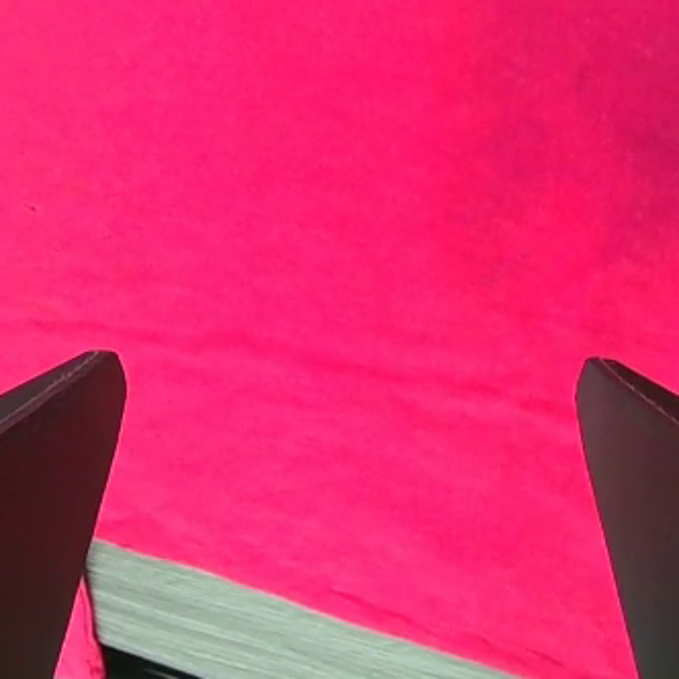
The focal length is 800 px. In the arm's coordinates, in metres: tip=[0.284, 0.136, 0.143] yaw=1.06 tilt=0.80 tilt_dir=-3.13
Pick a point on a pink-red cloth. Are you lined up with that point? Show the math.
Pink-red cloth: at (363, 109)
Going straight down, the gripper lands at: (530, 261)
Error right in the image ≈ -0.059 m
Error up in the image ≈ 0.048 m
Image right, in the arm's axes = (cos(yaw), sin(yaw)) = (cos(1.06), sin(1.06)) = (0.489, 0.872)
Image up, in the arm's axes = (-sin(yaw), cos(yaw)) = (-0.872, 0.489)
Move = error right × image right + error up × image up = -0.059 × (0.489, 0.872) + 0.048 × (-0.872, 0.489) = (-0.071, -0.028) m
New position = tip + move = (0.284, 0.136) + (-0.071, -0.028) = (0.213, 0.108) m
Length of the move = √((-0.071)² + (-0.028)²) = 0.076 m
Lined up (within 0.02 m)? 0.076 ≥ 0.02, so no
